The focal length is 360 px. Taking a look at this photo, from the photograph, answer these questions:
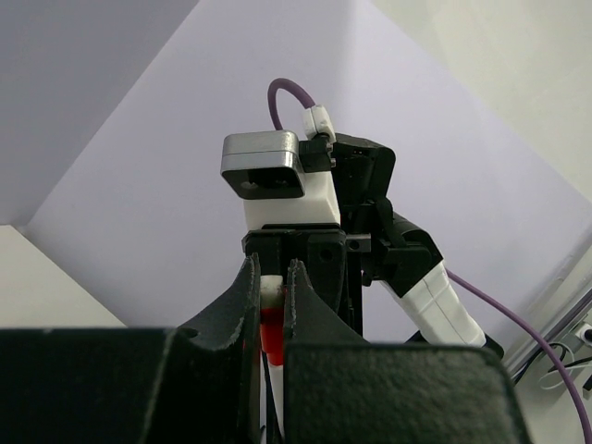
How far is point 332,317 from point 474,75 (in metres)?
0.86

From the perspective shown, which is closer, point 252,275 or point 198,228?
point 252,275

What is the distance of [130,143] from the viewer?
80.9 centimetres

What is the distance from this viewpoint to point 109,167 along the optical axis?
814mm

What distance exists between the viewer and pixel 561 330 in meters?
0.73

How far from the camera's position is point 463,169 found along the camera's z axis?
0.78m

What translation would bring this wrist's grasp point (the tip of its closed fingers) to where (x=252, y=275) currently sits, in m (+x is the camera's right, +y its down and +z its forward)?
(-0.008, -0.001, -0.029)

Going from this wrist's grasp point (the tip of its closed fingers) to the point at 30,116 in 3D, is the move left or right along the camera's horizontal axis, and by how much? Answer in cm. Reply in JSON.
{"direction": "left", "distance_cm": 46.3}

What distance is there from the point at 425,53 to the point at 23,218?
96.1 centimetres

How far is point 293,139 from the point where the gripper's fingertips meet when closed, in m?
0.08

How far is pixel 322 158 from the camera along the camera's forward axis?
0.20 meters

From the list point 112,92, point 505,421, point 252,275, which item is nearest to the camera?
point 505,421

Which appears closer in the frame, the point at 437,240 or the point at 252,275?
the point at 252,275

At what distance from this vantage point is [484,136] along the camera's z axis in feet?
2.56

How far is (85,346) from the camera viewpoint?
3.4 centimetres

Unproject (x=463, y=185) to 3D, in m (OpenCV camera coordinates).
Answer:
(0.369, -0.085, 0.786)

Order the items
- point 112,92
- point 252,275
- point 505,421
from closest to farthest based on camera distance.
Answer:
1. point 505,421
2. point 252,275
3. point 112,92

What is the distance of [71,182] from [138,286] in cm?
28.1

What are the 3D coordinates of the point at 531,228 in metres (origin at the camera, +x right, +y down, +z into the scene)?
(0.518, 0.008, 0.785)

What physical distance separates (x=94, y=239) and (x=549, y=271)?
102.2cm

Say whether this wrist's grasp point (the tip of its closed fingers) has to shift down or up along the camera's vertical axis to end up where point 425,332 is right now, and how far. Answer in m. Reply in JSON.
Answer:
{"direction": "down", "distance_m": 0.104}

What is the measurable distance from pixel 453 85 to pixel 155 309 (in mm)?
827

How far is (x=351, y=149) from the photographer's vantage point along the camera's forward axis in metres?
0.26

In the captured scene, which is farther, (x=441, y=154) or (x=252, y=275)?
(x=441, y=154)

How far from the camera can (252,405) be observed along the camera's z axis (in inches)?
2.71

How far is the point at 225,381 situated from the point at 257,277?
0.07 meters

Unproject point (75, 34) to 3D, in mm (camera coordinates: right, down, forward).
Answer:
(-368, -318, 600)
